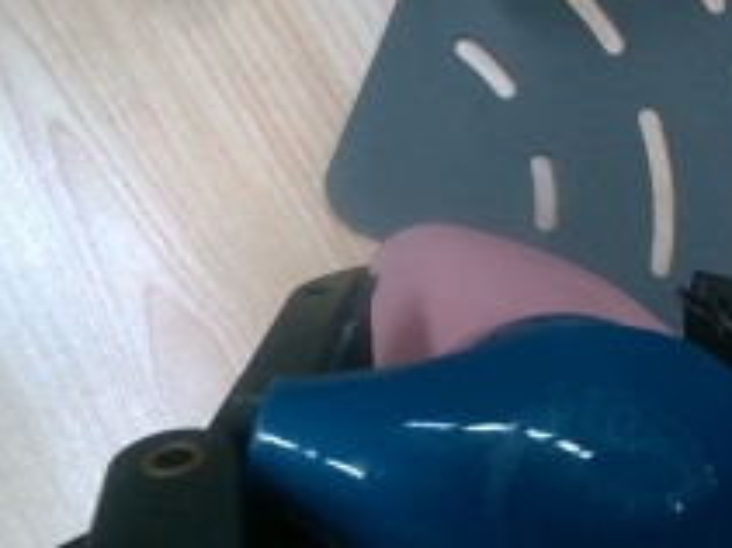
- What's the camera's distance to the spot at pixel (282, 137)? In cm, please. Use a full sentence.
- The distance between the lens and the spot at pixel (282, 137) is 24.4 cm.
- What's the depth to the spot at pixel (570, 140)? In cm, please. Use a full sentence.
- In this image, the depth of the spot at pixel (570, 140) is roughly 24.3 cm.
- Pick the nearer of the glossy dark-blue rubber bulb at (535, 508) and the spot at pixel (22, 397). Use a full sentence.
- Comparing how far the glossy dark-blue rubber bulb at (535, 508) and the spot at pixel (22, 397) are from the camera, the nearer is the glossy dark-blue rubber bulb at (535, 508).
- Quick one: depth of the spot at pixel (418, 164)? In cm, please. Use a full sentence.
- The estimated depth of the spot at pixel (418, 164) from the camera is 24.1 cm.
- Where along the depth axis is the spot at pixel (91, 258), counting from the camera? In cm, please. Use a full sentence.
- From the lens, the spot at pixel (91, 258) is about 24.0 cm away.
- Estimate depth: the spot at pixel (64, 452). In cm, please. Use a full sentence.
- The distance from the camera to the spot at pixel (64, 452) is 23.4 cm.
